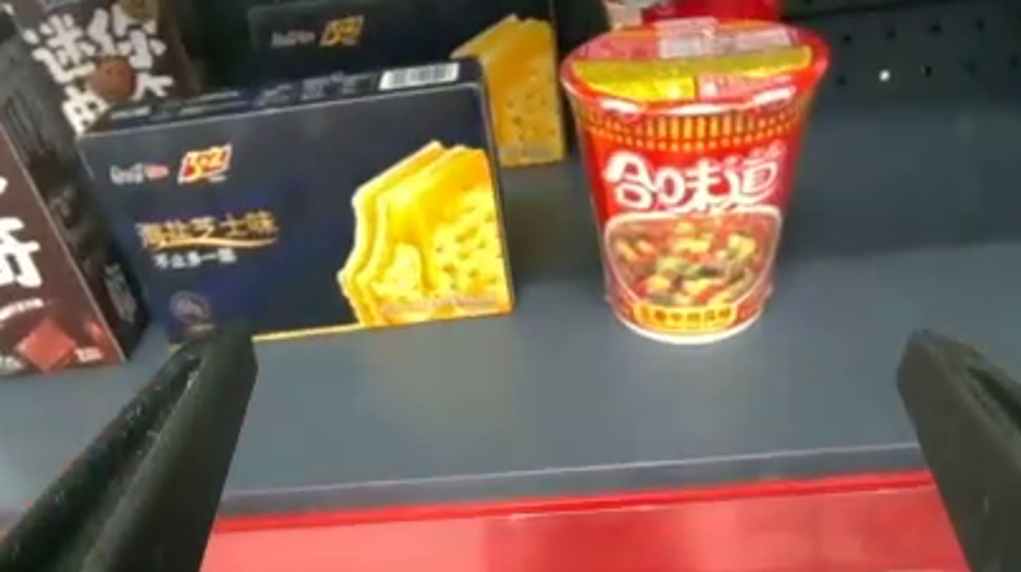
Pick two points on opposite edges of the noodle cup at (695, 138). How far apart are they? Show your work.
True span ≈ 12.2 cm
Opposite edges: (695, 21), (695, 342)
Span in the image = 342 - 21 = 321 px
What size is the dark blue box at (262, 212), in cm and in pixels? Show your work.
True span ≈ 15.5 cm
Opposite edges: (113, 231), (497, 184)
Span in the image = √((497 - 113)² + (231 - 184)²) = 387 px
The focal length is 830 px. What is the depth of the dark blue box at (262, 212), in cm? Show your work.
Distance = focal length × true span / span in the image = 830 × 15.5 / 387 = 33.2 cm
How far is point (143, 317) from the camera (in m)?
0.379
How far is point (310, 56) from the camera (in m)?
0.433
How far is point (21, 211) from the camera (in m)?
0.320
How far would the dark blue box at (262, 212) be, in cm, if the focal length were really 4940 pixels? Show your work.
Distance = focal length × true span / span in the image = 4940 × 15.5 / 387 = 197.9 cm
